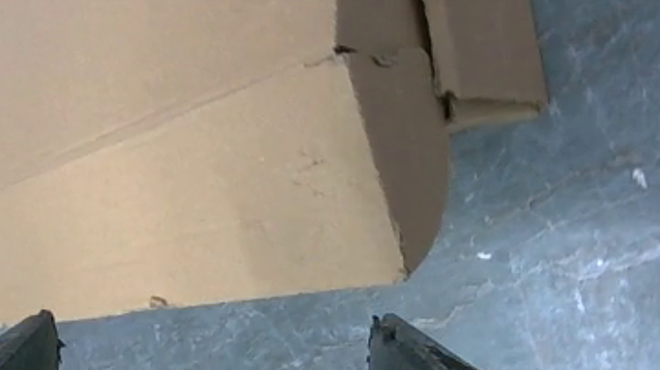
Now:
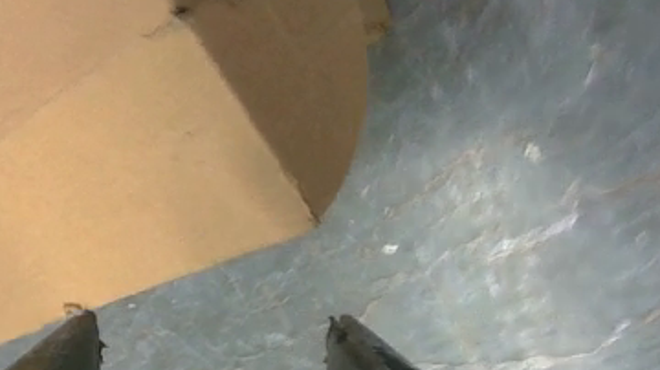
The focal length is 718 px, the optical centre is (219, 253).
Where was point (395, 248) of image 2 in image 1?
[488, 256]
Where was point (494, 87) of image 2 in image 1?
[610, 111]
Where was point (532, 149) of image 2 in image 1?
[639, 175]
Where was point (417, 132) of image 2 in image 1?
[528, 147]
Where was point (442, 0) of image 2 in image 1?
[573, 26]
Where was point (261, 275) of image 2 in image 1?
hidden
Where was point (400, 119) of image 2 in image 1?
[515, 134]
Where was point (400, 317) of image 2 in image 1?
[483, 325]
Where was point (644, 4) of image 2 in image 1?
out of view
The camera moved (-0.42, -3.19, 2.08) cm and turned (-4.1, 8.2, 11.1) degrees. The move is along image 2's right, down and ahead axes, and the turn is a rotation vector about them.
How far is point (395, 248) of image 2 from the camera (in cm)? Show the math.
Same point in image 1: (488, 256)
Lens distortion: small
With the camera's turn undone = (488, 256) rotated by (4.1, -8.2, -11.1) degrees = (368, 165)
Shift in y = 165 - 248 = -83 px
Pixels from centre = 165 - 253 = -88 px
Depth = (focal length × move down - pixels from centre × move ahead) / shift = (718 × (-3.19) - (-88) × 2.08) / (-83) = (-2290.42 - (-183.04)) / (-83) = -2107.38 / (-83) = 25.4 cm
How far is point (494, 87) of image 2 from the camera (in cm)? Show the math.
Same point in image 1: (610, 111)
Lens distortion: small
With the camera's turn undone = (610, 111) rotated by (4.1, -8.2, -11.1) degrees = (455, 7)
Shift in y = 7 - 87 = -80 px
Pixels from centre = 7 - 253 = -246 px
Depth = (focal length × move down - pixels from centre × move ahead) / shift = (718 × (-3.19) - (-246) × 2.08) / (-80) = (-2290.42 - (-511.68)) / (-80) = -1778.74 / (-80) = 22.2 cm
